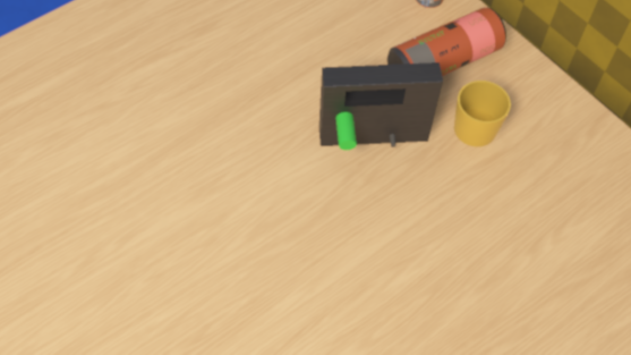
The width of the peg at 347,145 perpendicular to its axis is 1.8 cm.
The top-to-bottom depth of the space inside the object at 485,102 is 4.4 cm.
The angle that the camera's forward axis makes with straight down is 31 deg.
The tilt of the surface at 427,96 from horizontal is 90 deg.
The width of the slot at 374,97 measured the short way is 2.6 cm.
